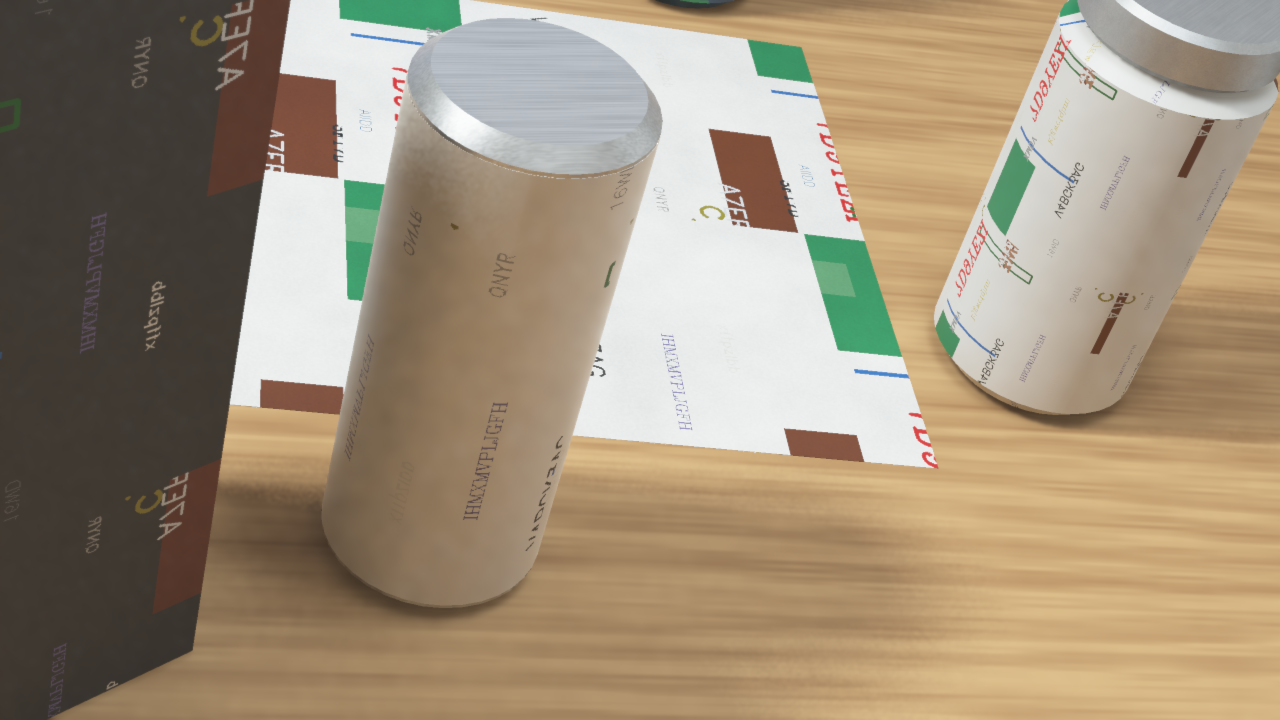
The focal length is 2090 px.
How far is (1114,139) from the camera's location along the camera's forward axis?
1.769 ft

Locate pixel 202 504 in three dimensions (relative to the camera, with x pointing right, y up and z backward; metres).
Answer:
(-0.090, -0.030, -0.431)

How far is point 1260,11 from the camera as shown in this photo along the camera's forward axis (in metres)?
0.538

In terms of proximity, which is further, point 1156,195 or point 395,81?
point 395,81

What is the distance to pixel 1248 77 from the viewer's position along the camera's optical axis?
0.529 m

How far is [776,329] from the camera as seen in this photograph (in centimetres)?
60.3

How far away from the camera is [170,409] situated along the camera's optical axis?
404mm

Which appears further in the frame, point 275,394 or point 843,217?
point 843,217

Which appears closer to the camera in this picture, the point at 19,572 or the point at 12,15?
the point at 12,15

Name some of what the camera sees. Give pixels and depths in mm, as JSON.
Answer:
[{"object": "can", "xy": [484, 305], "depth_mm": 428}]

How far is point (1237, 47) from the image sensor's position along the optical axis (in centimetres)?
52.2

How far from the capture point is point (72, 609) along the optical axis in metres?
0.422

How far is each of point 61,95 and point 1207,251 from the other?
0.453 meters

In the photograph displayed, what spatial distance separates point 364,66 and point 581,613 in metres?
0.229

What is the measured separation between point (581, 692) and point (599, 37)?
11.30 inches

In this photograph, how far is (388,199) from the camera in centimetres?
43.4

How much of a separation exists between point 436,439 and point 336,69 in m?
0.231

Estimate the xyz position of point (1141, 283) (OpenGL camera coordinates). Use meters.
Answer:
(0.136, 0.021, -0.566)
